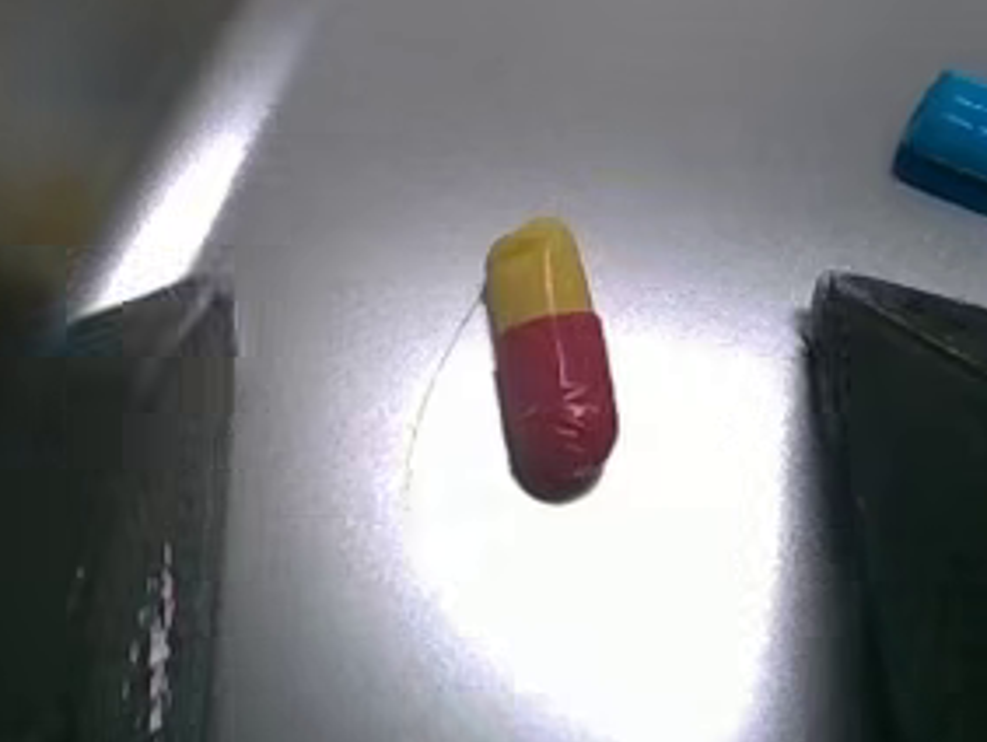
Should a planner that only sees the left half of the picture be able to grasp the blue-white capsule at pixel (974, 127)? No.
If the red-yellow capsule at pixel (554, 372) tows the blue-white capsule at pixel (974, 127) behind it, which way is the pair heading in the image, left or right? Left.
